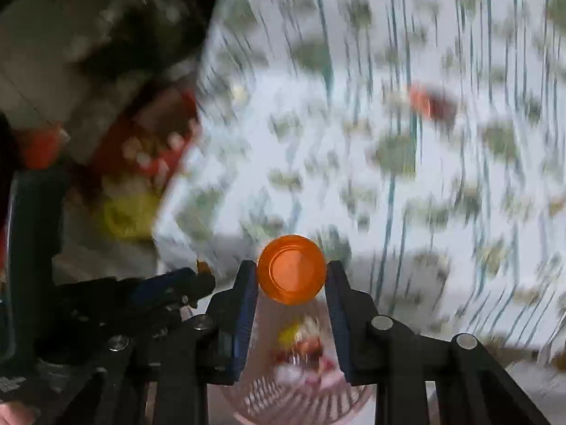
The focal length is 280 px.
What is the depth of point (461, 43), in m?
0.32
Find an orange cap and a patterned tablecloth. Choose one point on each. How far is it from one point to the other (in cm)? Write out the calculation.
Orange cap: at (291, 274), depth: about 12.5 cm
Patterned tablecloth: at (453, 184), depth: about 29.4 cm
Difference across the image: about 19.5 cm
Depth difference = 29.4 - 12.5 = 16.9 cm
Straight-line distance = sqrt(difference across the image^2 + depth difference^2) = sqrt(19.5^2 + 16.9^2) = 25.8 cm
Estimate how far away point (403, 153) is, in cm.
33.0
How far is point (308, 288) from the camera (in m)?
0.12
